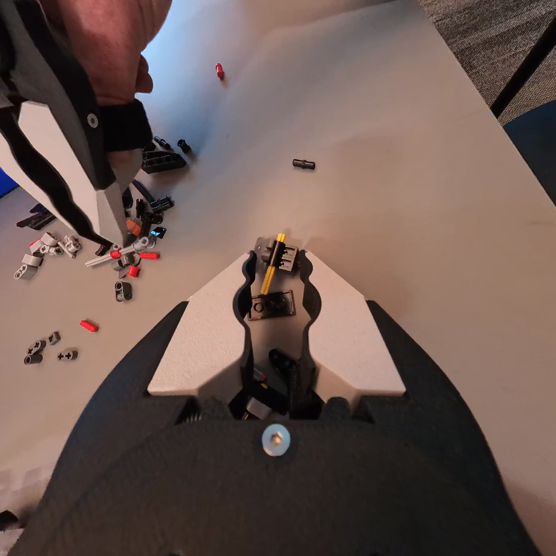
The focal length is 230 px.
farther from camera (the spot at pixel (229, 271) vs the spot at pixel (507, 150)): spot at pixel (507, 150)
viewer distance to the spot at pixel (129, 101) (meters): 0.131
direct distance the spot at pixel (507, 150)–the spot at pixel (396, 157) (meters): 0.062
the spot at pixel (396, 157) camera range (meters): 0.157
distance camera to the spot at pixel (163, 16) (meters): 0.128
